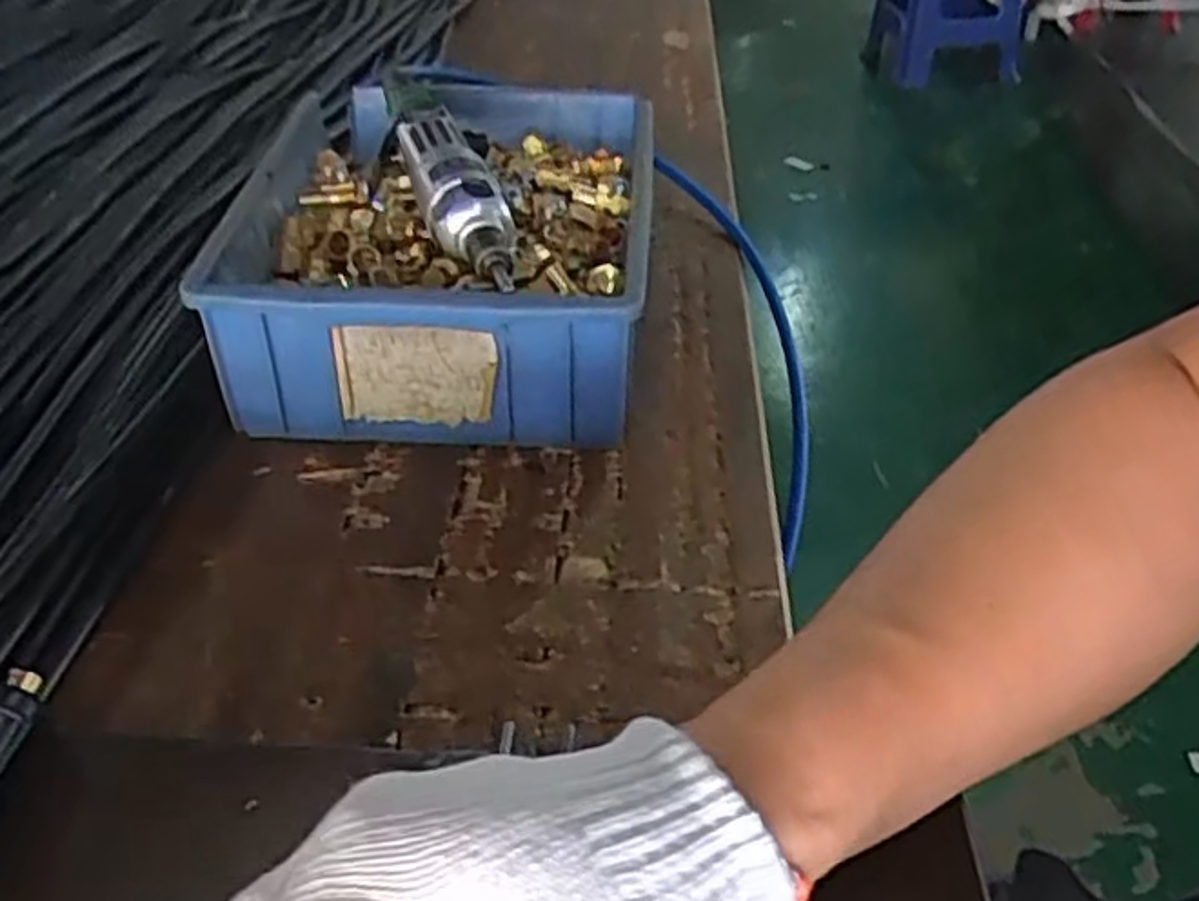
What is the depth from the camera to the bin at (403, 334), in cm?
60.9
